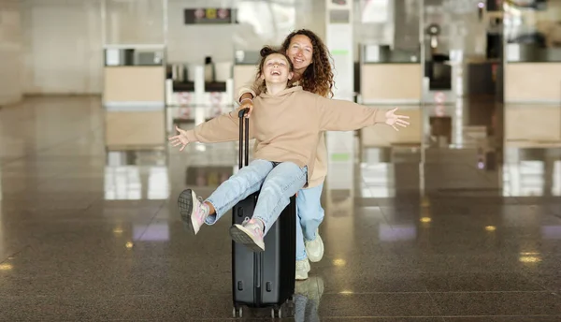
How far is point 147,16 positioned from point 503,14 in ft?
31.4

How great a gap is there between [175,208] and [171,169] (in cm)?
253

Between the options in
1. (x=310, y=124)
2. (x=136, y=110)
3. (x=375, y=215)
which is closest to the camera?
(x=310, y=124)

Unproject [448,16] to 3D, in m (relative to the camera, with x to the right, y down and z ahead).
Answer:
(4.85, -4.18, 26.25)

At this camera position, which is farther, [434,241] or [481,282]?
[434,241]

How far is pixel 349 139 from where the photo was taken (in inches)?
524

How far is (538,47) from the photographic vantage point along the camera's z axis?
20875mm

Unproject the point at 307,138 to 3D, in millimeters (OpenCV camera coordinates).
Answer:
(132, -113, 4496)

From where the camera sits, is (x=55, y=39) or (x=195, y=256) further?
(x=55, y=39)

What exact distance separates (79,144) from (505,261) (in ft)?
27.9

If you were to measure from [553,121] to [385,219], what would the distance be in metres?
9.64

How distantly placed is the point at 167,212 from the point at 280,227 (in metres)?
3.11

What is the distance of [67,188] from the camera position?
340 inches

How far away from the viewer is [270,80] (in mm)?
4441

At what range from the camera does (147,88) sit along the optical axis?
72.5ft

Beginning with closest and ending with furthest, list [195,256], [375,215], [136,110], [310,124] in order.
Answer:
[310,124] → [195,256] → [375,215] → [136,110]

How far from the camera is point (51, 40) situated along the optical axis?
1069 inches

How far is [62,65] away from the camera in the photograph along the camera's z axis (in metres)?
27.2

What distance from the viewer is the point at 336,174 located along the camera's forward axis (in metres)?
9.48

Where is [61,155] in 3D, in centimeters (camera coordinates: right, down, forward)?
(-277, -7, 1148)

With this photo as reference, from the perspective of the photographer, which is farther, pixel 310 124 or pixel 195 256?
pixel 195 256

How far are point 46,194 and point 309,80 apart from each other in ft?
14.2

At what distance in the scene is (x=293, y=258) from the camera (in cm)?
446
